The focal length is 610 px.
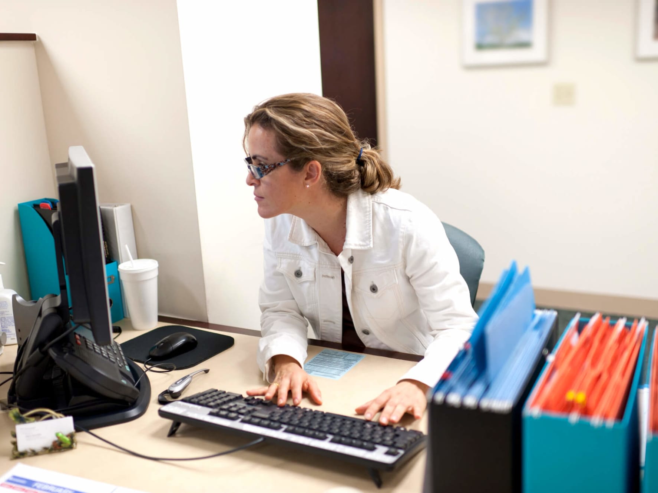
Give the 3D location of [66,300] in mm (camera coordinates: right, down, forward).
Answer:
(-549, 114, 1279)

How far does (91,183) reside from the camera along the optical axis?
1078 mm

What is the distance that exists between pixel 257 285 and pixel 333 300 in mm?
632

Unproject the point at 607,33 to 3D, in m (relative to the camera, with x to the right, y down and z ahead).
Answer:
(1.41, -1.08, 3.10)

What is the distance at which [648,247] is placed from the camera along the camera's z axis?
3.26 metres

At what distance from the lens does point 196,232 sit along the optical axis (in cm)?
182

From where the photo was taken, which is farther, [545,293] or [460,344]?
[545,293]

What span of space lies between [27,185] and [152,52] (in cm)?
58

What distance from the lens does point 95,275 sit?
3.65ft

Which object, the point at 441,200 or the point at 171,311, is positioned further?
the point at 441,200

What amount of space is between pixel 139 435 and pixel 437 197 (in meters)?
2.83

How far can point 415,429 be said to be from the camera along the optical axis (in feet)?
3.54

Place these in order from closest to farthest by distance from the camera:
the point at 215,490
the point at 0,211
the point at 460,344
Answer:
the point at 215,490, the point at 460,344, the point at 0,211

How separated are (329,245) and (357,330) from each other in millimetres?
241

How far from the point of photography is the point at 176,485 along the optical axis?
96 cm

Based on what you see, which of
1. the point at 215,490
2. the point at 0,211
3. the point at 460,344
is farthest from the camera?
the point at 0,211

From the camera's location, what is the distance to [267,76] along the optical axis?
6.93 feet

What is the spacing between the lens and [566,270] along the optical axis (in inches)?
137

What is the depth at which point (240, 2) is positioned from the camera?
6.54ft

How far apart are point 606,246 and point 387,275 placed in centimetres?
229

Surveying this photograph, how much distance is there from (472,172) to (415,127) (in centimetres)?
43

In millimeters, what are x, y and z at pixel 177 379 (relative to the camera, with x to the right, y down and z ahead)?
(-337, 295, 1355)

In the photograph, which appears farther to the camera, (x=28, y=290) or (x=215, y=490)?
(x=28, y=290)
